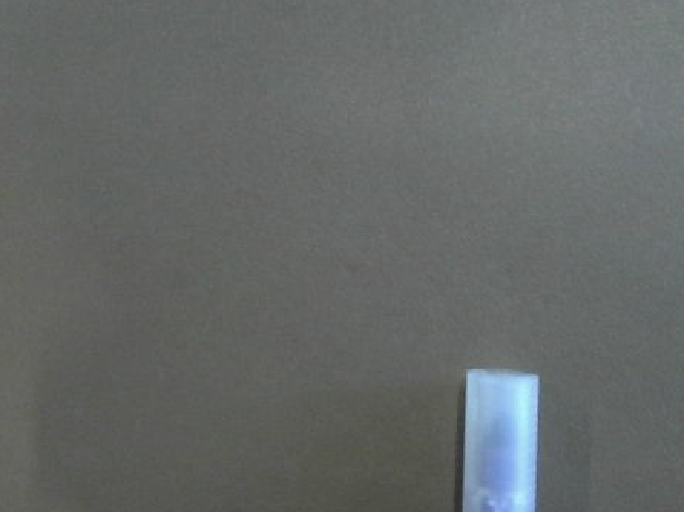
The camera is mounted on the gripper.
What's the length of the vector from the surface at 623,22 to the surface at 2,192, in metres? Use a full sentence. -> The direct distance between the surface at 623,22 and the surface at 2,192 works out to 0.16 m.
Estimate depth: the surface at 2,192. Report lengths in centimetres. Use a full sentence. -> Looking through the camera, the surface at 2,192 is about 18 cm away.
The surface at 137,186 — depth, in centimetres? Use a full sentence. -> The estimated depth of the surface at 137,186 from the camera is 18 cm.
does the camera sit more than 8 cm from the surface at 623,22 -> Yes.
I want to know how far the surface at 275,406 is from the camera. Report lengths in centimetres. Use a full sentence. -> The range from the camera to the surface at 275,406 is 17 cm.
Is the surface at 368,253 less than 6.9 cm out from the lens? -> No.
